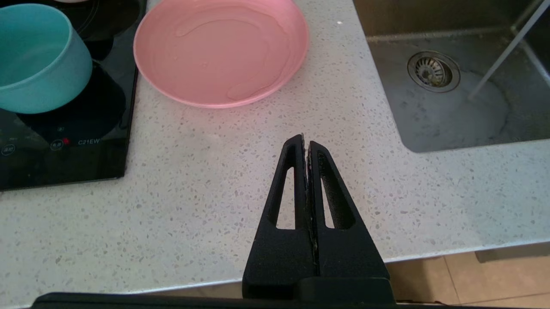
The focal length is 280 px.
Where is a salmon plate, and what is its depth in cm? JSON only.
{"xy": [221, 49], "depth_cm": 35.5}
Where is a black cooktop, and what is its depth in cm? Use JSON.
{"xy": [69, 146], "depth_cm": 29.2}
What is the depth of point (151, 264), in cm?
24.9
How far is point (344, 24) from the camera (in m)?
0.39
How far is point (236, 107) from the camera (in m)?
0.32
